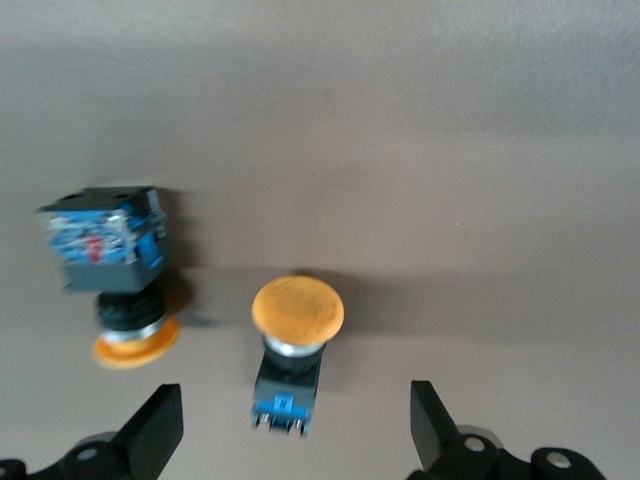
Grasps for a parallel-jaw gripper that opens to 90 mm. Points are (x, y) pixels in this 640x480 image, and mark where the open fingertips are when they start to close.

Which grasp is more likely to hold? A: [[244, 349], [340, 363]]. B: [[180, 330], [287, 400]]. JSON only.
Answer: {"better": "A", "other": "finger_hits_object"}

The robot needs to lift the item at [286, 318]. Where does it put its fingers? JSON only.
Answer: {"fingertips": [[245, 334], [344, 353]]}

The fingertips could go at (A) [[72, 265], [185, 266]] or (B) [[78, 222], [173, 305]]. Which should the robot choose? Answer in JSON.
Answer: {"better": "A", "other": "too_narrow"}

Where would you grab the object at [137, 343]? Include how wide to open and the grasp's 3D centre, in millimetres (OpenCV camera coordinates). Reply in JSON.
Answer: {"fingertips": [[40, 228], [185, 176]], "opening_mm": 79, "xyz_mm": [-95, -18, 170]}

